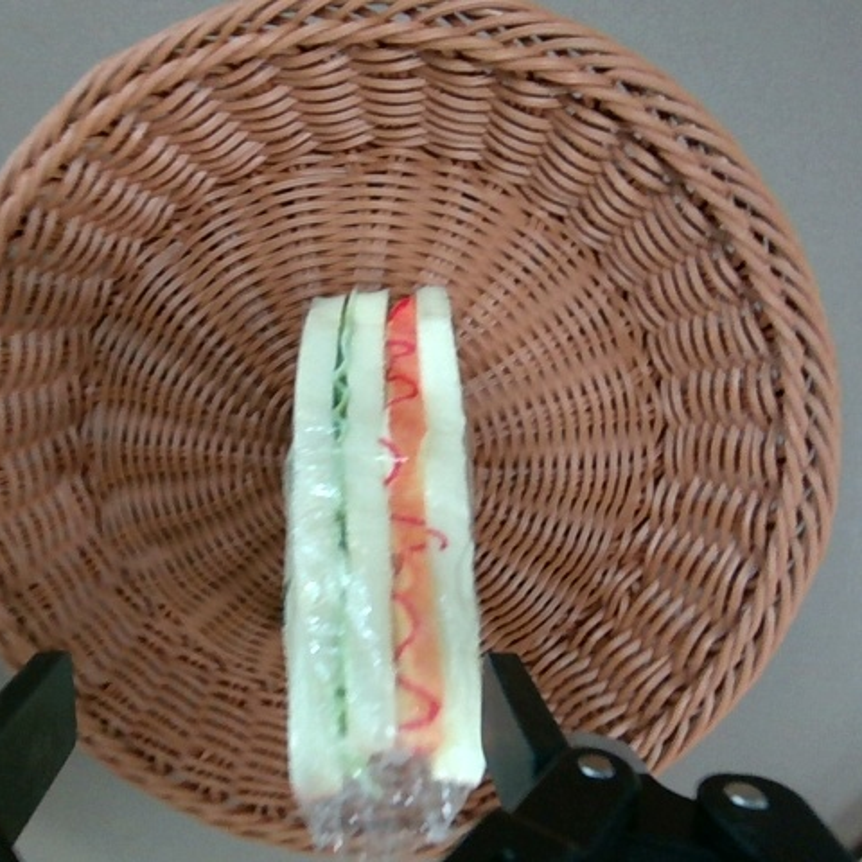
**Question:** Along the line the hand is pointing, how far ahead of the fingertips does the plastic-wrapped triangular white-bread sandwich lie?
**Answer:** approximately 2.4 centimeters

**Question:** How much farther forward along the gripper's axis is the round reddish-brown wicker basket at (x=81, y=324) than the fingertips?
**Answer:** approximately 10.9 centimeters

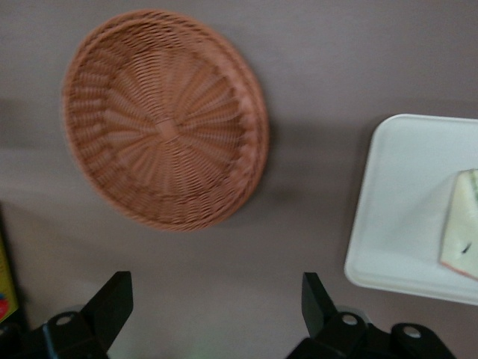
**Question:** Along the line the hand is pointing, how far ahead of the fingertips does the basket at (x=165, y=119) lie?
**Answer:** approximately 28.3 centimeters

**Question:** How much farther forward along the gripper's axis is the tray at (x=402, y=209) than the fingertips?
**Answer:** approximately 24.3 centimeters

